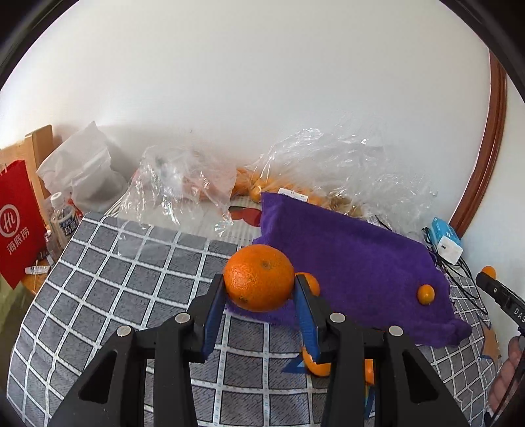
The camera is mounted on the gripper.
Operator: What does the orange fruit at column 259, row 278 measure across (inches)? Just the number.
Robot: 1.5
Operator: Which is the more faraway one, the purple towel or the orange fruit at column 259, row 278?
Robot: purple towel
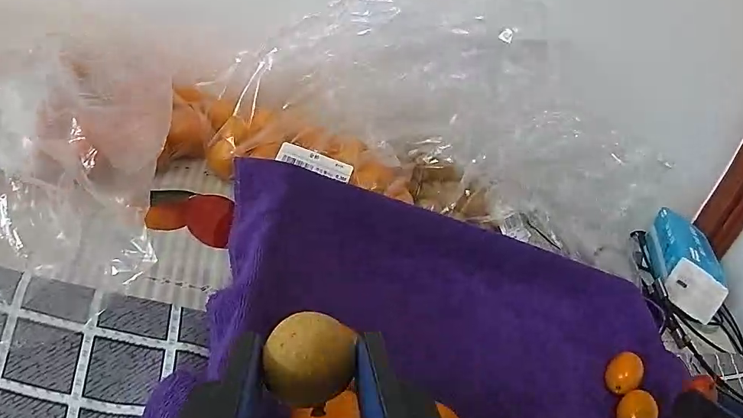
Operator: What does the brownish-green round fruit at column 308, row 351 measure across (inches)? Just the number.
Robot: 0.9
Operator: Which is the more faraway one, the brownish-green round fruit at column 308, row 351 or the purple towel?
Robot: purple towel
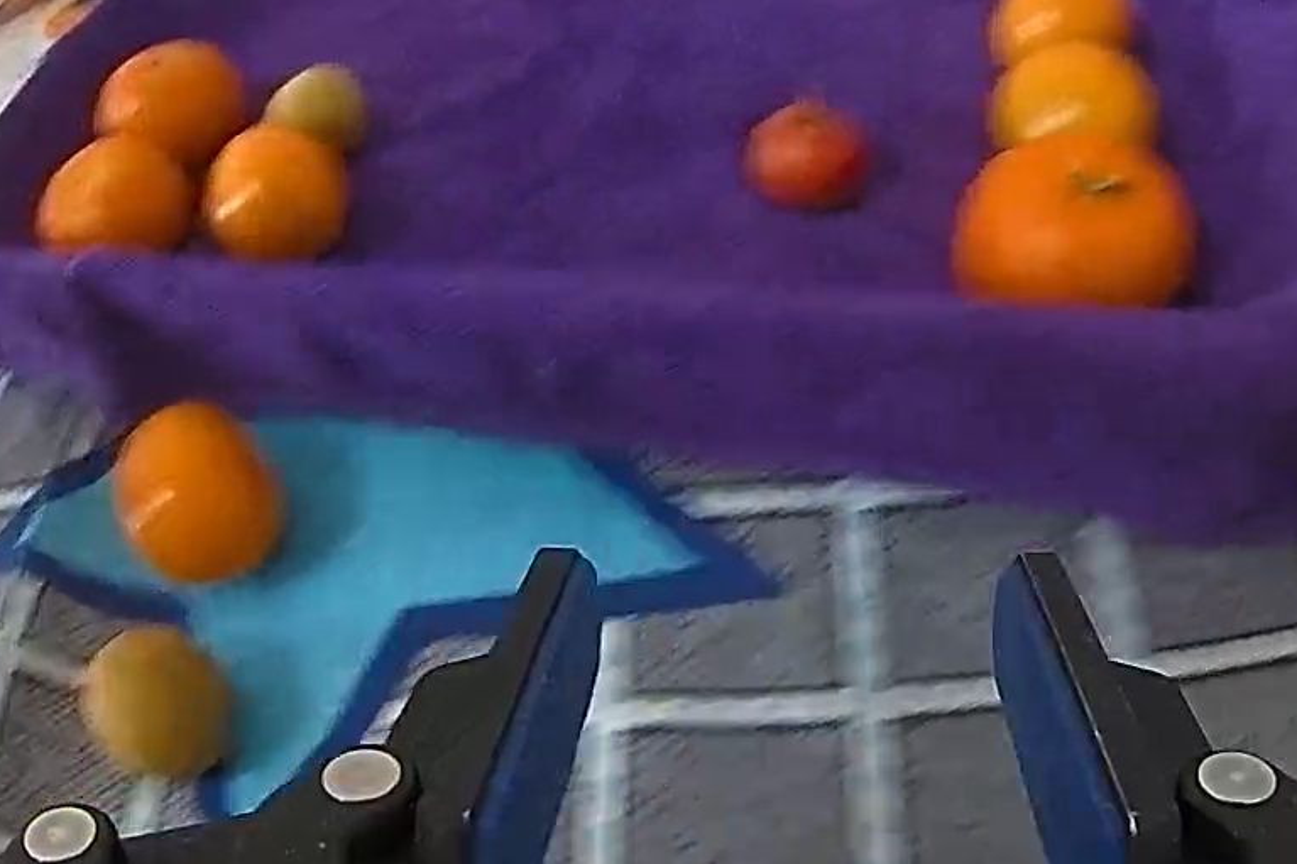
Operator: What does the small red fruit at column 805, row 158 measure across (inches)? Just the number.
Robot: 1.0
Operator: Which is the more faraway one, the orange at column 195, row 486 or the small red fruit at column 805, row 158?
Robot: small red fruit
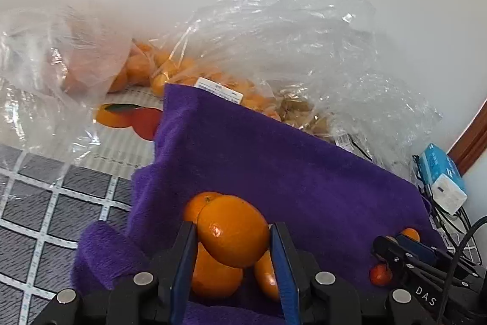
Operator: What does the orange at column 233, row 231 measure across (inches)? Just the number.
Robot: 1.3
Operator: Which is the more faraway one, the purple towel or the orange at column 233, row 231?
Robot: purple towel
